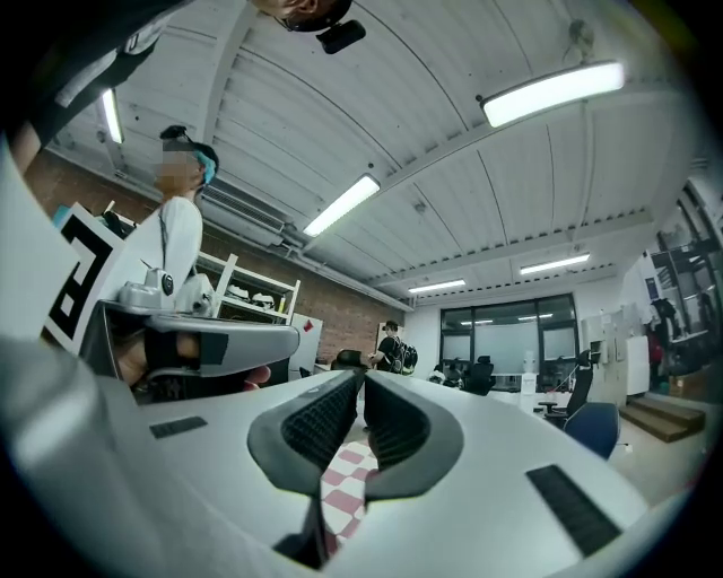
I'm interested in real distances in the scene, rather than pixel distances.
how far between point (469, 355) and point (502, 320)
1.27 m

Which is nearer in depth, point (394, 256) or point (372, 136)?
point (372, 136)

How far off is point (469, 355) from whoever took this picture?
3.98 m

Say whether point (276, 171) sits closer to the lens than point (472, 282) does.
yes

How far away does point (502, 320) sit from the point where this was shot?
3.64 m

